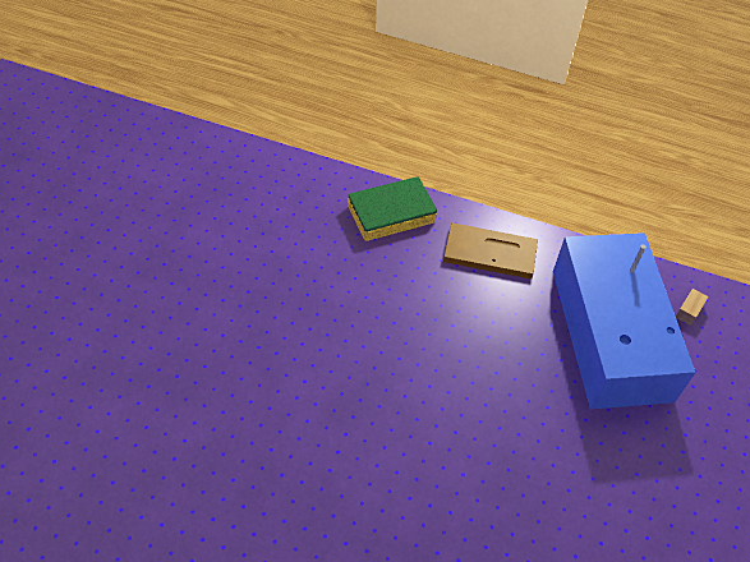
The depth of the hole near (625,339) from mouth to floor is 0.6 cm.
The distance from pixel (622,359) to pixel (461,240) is 28.1 cm.
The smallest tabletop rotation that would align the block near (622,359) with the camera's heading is 8°.
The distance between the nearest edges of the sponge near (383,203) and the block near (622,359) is 17.4 cm.
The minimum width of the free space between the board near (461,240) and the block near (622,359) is 2.6 cm.
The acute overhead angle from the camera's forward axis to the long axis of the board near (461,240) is 80°.
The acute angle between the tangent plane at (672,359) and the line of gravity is 90°.
